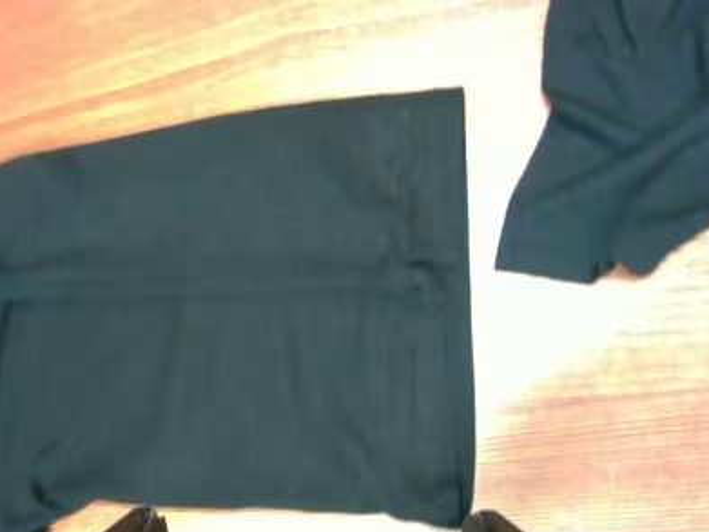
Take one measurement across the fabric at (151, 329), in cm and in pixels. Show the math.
Physical size: about 30.1 cm
Opposite edges: (117, 140), (183, 506)
Size in the image = sqrt((183 - 117)^2 + (506 - 140)^2) = 372 px
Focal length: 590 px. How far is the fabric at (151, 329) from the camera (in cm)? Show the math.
Distance from the camera = focal length * physical size / size in the image = 590 * 30.1 / 372 = 47.7 cm
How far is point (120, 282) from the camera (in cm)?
48.0
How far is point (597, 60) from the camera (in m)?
0.379
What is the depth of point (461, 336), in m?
0.411
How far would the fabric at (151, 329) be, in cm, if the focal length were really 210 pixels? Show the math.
Distance from the camera = focal length * physical size / size in the image = 210 * 30.1 / 372 = 17.0 cm
